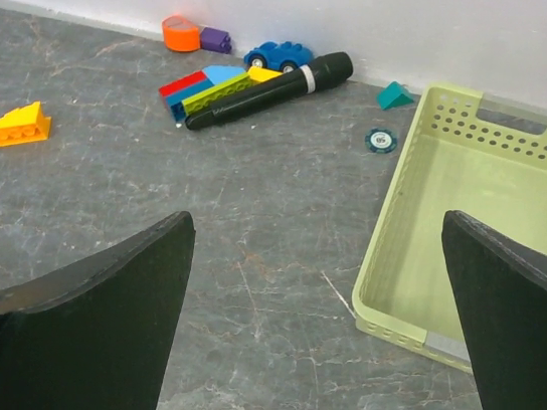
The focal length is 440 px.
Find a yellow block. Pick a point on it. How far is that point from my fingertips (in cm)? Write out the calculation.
Where the fingertips would meet: at (318, 219), depth ≈ 15.0 cm
Yellow block: at (21, 128), depth ≈ 53.2 cm
Ahead = object depth - fingertip depth = 53.2 - 15.0 = 38.2 cm
Right of the fingertips ≈ -37.0 cm
Down from the fingertips ≈ -6.9 cm
Distance = √(ahead² + right² + down²) = √(38.2² + (-37.0)² + (-6.9)²) = 53.6 cm
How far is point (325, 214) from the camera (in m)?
0.496
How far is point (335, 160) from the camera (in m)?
0.541
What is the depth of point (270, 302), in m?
0.435
